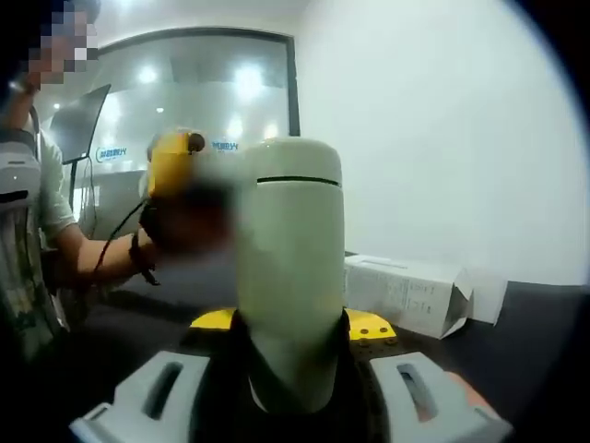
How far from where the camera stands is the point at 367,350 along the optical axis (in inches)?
2.47

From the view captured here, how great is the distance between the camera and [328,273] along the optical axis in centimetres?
8.2

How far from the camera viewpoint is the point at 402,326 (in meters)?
0.177

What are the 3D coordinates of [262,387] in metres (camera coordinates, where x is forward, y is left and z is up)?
(0.082, 0.018, -0.098)

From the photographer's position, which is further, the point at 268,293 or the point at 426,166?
the point at 426,166

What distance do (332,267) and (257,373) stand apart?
76 millimetres

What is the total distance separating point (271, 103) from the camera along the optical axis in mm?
1040

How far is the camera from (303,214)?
0.077 m

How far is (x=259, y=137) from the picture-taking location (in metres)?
1.015

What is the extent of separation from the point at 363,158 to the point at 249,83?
0.909 meters

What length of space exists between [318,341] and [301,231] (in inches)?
2.14

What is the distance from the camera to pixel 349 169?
678 millimetres

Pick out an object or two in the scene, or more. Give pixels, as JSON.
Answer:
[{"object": "dark table", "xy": [544, 323]}]

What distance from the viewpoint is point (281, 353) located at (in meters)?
0.078

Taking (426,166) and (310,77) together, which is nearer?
(426,166)

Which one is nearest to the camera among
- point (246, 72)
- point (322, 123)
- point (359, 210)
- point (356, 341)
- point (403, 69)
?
point (356, 341)

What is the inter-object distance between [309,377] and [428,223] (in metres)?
0.460

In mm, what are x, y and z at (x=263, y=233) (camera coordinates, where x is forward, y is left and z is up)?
(79, 12, -5)
